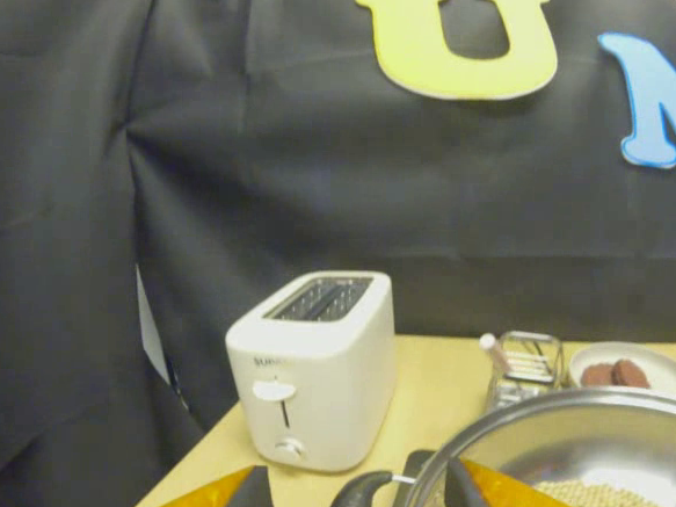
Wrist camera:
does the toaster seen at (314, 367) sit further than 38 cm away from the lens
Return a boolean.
False

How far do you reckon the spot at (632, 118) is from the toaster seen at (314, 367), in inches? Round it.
26 in

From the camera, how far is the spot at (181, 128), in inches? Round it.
25 in

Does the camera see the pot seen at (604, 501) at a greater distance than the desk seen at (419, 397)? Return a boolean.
False

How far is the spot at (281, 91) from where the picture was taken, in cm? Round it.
59 cm

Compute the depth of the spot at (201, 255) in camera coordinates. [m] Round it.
0.70 m

